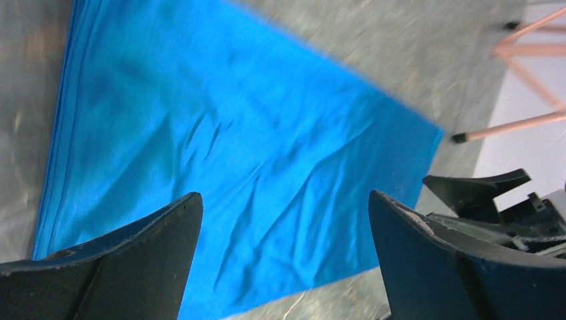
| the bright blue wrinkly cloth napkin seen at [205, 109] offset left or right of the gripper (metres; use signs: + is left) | +0.052 |
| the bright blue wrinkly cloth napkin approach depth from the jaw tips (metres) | 0.066 |
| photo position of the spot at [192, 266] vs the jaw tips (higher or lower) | lower |
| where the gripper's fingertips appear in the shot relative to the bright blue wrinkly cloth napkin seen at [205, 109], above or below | below |
